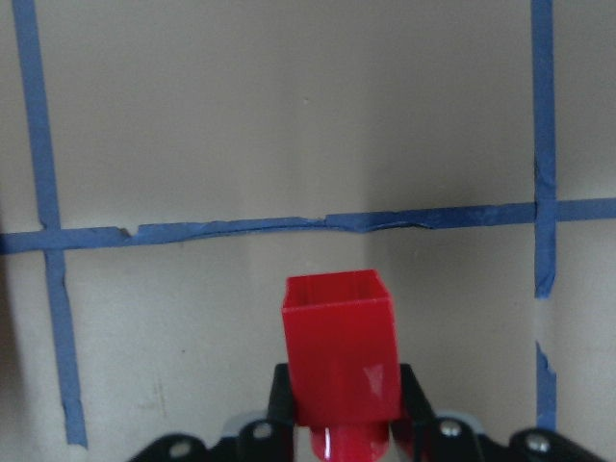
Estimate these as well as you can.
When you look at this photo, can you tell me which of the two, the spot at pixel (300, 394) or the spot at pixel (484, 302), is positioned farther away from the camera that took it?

spot at pixel (484, 302)

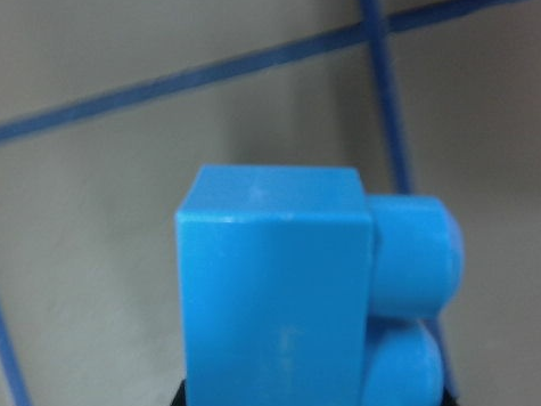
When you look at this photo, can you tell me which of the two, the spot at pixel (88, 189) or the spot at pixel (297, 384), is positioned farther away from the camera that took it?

spot at pixel (88, 189)

